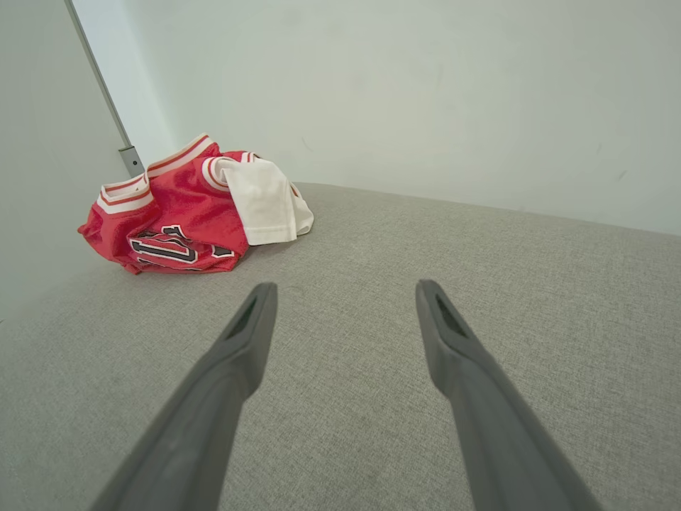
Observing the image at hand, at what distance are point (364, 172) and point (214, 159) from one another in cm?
41.9

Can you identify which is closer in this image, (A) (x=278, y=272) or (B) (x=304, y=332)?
(B) (x=304, y=332)

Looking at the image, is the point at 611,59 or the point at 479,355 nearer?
the point at 479,355

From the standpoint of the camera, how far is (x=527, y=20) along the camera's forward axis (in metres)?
0.453

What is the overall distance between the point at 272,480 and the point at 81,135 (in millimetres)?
1100

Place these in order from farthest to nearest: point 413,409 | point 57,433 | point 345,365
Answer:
point 57,433
point 345,365
point 413,409

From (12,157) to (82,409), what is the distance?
919 mm

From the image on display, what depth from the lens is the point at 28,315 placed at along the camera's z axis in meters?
0.395

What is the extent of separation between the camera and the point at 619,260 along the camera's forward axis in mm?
259

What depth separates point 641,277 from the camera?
235 mm

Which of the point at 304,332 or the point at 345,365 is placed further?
the point at 304,332

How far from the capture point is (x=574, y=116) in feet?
1.517

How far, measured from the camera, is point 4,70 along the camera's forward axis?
2.686ft

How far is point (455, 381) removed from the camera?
0.077 metres

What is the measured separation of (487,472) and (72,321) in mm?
422

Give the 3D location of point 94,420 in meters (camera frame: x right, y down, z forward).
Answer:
(-0.174, 0.116, 0.241)

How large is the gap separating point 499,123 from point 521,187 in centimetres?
10.4

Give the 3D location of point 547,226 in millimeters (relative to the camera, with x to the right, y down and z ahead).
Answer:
(198, -29, 324)

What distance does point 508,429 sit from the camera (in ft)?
0.200

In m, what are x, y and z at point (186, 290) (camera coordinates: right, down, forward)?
(-0.149, 0.034, 0.343)

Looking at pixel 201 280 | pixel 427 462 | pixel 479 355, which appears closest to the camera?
pixel 479 355

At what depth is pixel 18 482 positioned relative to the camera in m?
0.213

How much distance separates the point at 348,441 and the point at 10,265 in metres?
1.091
